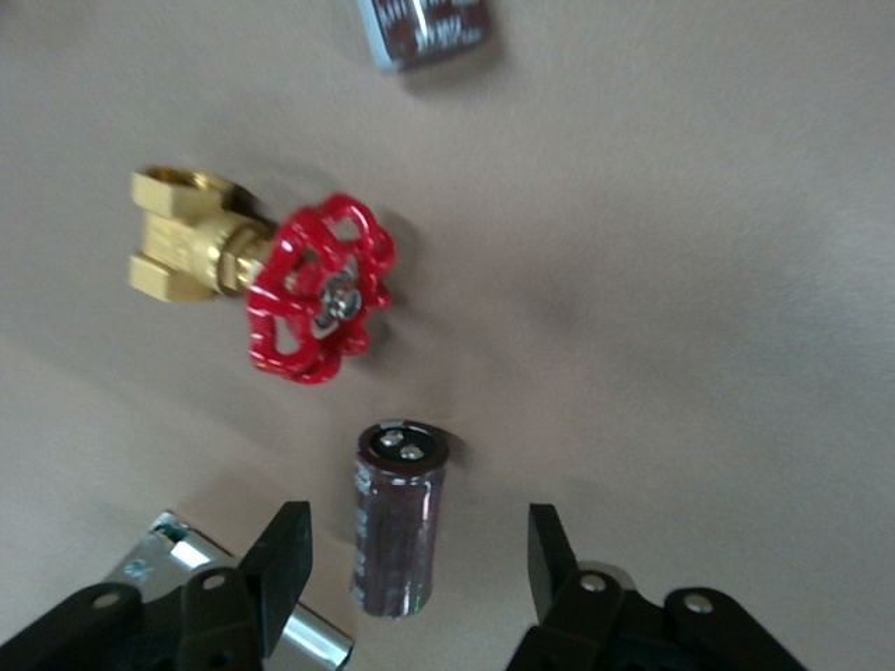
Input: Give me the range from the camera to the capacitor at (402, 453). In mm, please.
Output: Approximately 170mm.
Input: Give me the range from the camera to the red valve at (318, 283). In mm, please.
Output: Approximately 129mm.
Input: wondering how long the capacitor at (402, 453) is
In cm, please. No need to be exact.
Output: Approximately 7cm.
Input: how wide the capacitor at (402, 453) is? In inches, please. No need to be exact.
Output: Approximately 1in.
